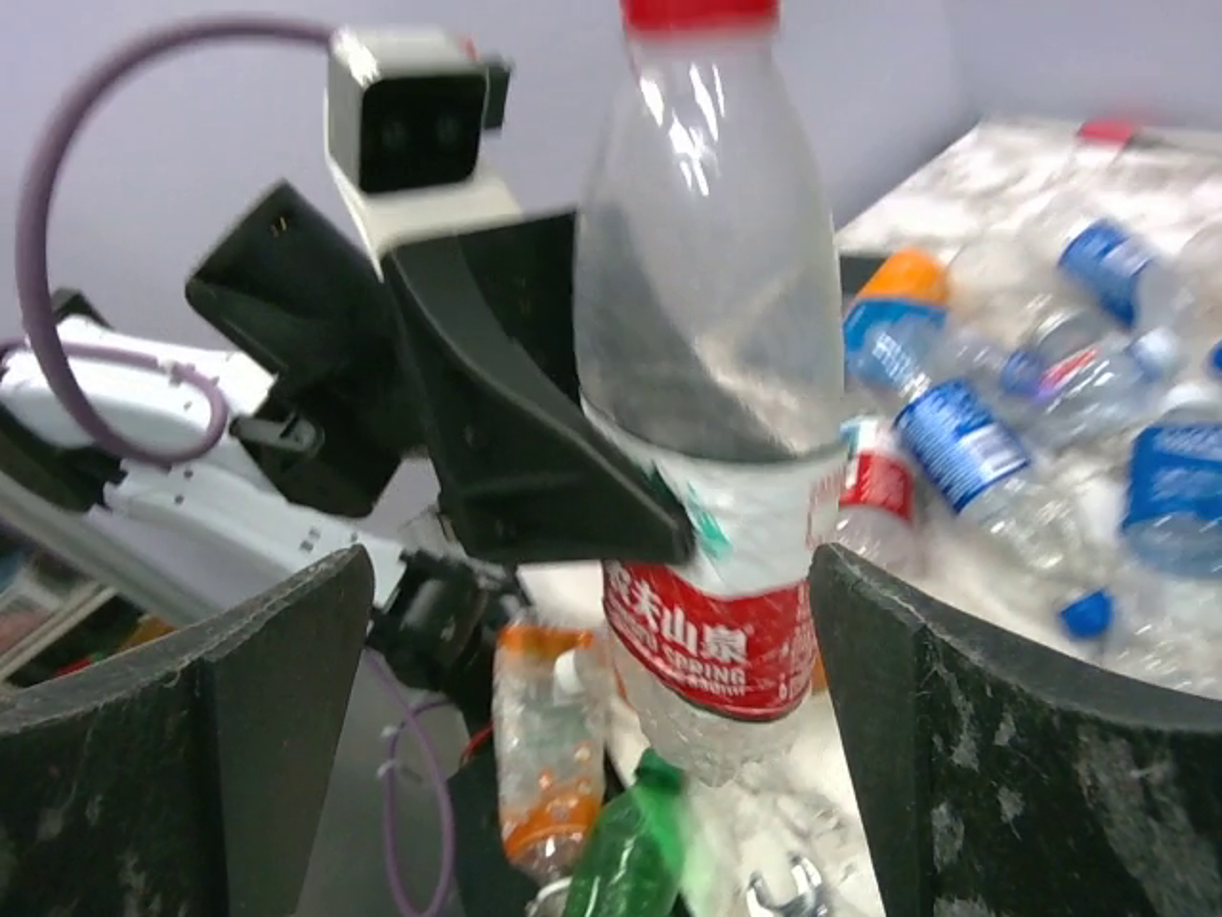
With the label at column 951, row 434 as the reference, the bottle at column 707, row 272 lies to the left in the picture.
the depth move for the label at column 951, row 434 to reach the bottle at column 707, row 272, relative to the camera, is closer
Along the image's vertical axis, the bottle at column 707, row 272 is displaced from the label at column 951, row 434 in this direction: up.
